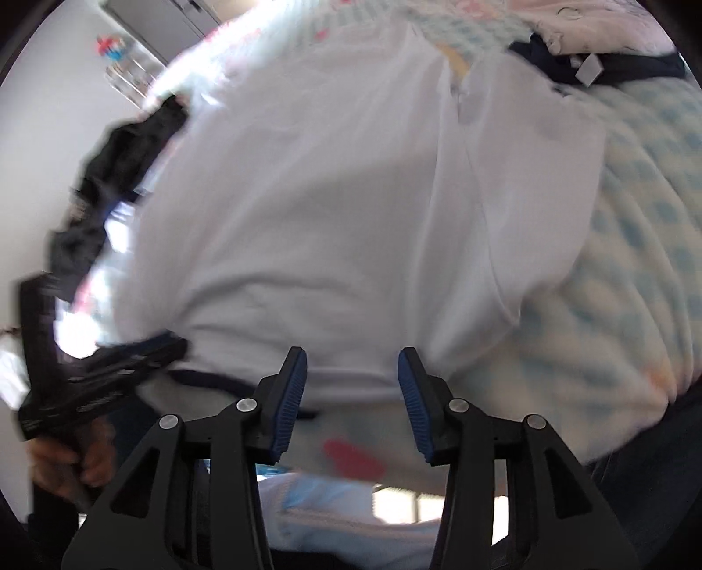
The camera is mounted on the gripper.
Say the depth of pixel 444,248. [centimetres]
Roughly 12.7 centimetres from the viewpoint.
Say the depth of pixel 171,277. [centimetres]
Roughly 21.1 centimetres from the viewpoint.
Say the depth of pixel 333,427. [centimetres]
Roughly 12.4 centimetres from the viewpoint.
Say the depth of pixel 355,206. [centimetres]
Roughly 15.4 centimetres from the viewpoint.
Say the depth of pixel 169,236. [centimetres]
Roughly 23.4 centimetres from the viewpoint.
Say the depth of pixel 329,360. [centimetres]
Roughly 13.4 centimetres from the viewpoint.
